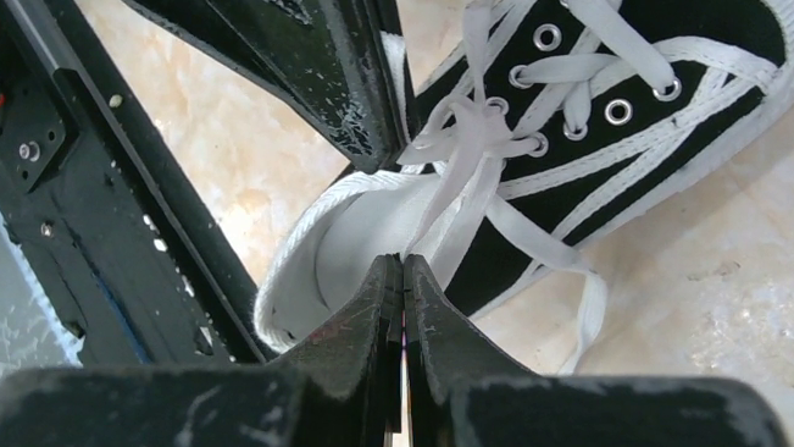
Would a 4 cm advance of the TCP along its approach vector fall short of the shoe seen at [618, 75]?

yes

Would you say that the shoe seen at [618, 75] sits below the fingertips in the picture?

no

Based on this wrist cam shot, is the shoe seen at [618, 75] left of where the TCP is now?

no

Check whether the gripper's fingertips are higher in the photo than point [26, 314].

yes

